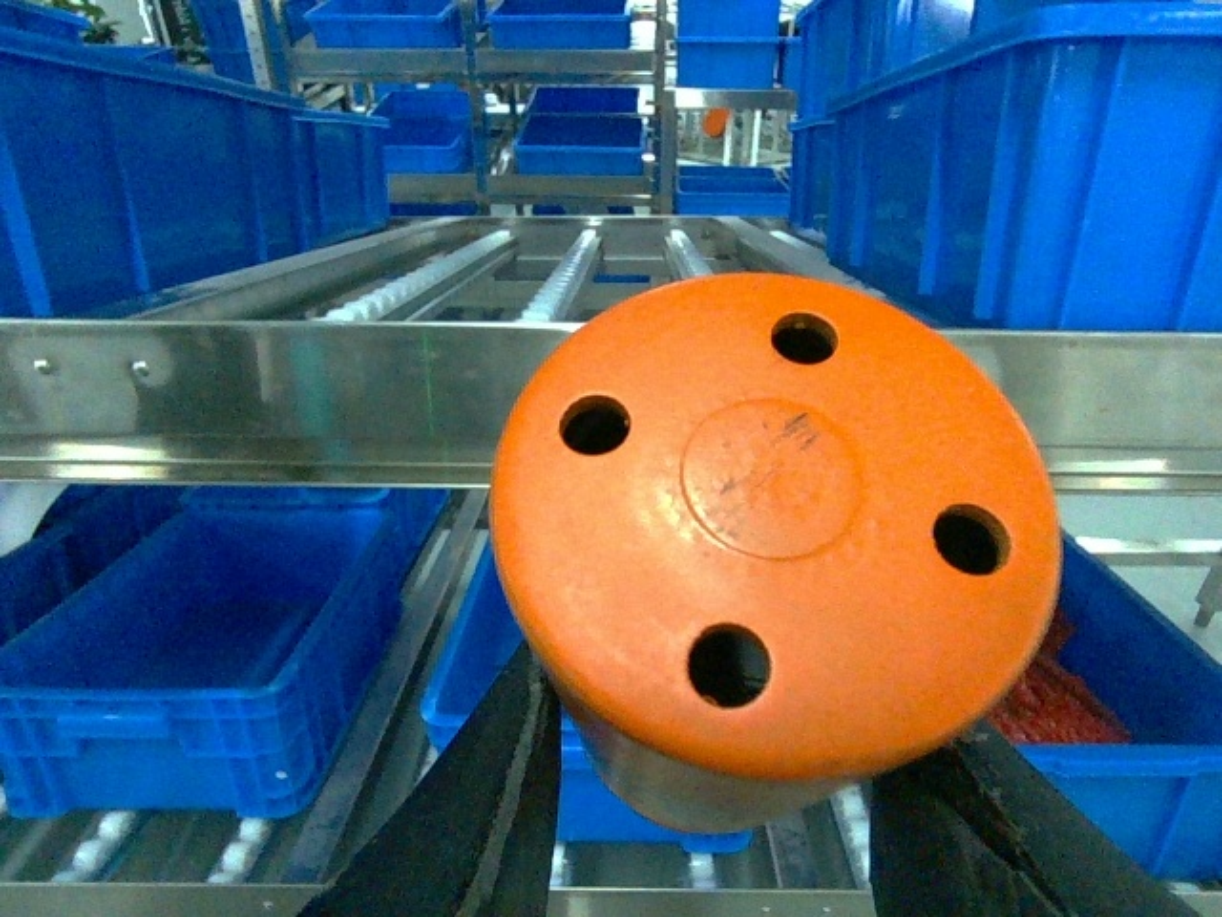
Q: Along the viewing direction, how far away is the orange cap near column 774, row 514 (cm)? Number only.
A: 6
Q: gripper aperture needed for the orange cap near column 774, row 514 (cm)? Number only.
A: 5
